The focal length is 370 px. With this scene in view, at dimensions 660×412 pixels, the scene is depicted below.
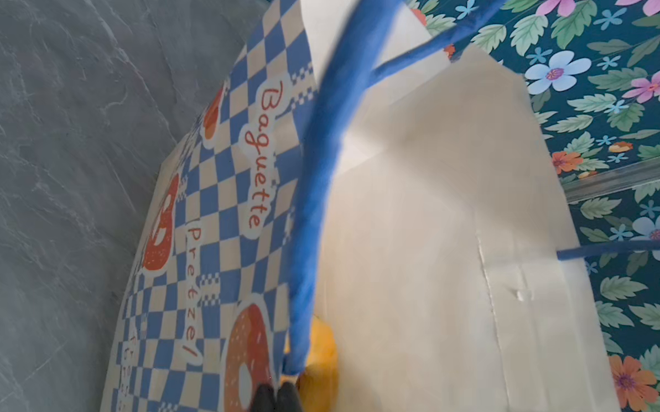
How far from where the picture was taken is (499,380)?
0.216m

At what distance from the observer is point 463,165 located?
24.3cm

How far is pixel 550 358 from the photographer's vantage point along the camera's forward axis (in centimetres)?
20.3

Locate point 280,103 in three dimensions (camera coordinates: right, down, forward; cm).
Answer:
(-1.7, -3.1, 11.7)

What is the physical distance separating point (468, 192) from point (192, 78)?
0.317 meters

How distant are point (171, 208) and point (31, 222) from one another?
0.593ft

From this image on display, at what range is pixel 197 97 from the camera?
0.399 meters

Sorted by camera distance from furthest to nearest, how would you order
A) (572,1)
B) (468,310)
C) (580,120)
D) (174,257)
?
(580,120)
(572,1)
(468,310)
(174,257)

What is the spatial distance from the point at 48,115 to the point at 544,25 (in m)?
0.648

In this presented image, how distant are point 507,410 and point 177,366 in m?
0.172

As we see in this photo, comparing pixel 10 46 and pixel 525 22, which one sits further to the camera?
pixel 525 22

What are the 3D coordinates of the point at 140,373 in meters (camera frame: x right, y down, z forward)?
(-0.099, 0.081, 0.183)

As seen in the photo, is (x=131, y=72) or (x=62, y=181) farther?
(x=131, y=72)

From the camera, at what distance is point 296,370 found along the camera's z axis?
0.089m

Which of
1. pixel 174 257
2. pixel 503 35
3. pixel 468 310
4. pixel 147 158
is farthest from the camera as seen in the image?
pixel 503 35

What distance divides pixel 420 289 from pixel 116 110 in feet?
1.019

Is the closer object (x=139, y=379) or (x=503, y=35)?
(x=139, y=379)

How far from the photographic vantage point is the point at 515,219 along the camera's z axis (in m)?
0.220

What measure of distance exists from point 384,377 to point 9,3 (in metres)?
0.435

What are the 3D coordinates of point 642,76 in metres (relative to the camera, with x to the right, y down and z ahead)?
(0.493, -0.196, 0.651)

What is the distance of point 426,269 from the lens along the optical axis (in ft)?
0.857

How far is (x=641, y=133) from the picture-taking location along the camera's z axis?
2.538 ft

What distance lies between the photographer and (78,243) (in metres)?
0.286
